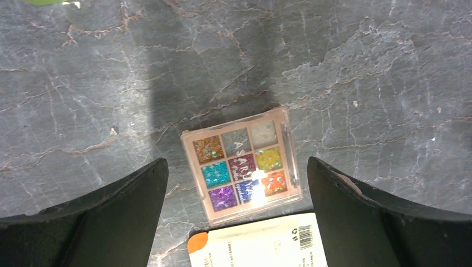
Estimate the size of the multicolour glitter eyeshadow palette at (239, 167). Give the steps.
Physical size ≈ 7.4 cm
Edge pixels: (194, 179), (293, 154)
Apparent size = √((293 - 194)² + (179 - 154)²) = 102 px
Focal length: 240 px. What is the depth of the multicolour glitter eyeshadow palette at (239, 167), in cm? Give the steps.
Distance from the camera = focal length · physical size / apparent size = 240 · 7.4 / 102 = 17.4 cm
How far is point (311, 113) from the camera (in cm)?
17.1
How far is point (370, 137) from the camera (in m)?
0.18
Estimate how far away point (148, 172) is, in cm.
11.7
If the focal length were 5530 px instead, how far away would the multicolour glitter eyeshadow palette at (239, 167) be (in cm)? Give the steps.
Distance from the camera = focal length · physical size / apparent size = 5530 · 7.4 / 102 = 401.2 cm
